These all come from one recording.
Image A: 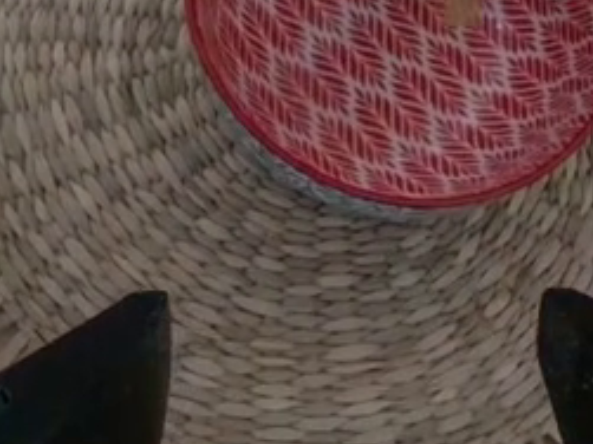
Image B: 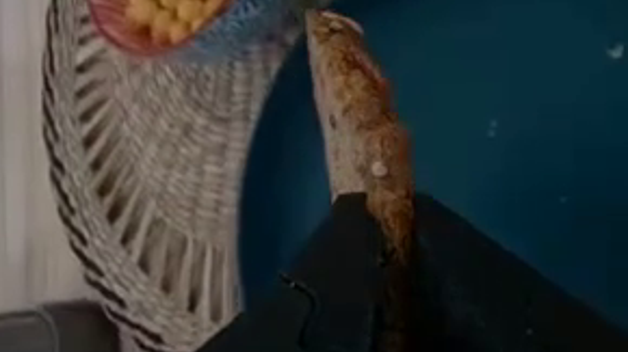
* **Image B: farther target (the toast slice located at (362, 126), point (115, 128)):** Point (115, 128).
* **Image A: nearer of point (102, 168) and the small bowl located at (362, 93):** The small bowl located at (362, 93).
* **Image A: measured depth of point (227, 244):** 24 centimeters.
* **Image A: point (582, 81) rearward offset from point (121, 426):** 12 centimeters.
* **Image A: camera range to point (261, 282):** 24 centimeters.
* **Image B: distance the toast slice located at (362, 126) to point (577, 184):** 12 centimeters.
